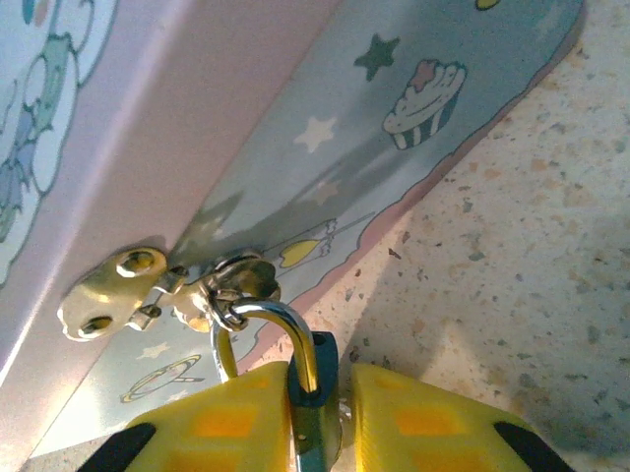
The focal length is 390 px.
In the camera's view, which way would the padlock at column 315, row 388 need to slide to line up with the hasp at column 119, row 289: right or left? Answer: Left
Horizontally in the camera view, the space between the padlock at column 315, row 388 and the hasp at column 119, row 289 lies on which side of the hasp at column 119, row 289, left or right? Answer: Right
If the items were listed from top to bottom as they appear in the image, would the padlock at column 315, row 388 come after the hasp at column 119, row 289? Answer: Yes
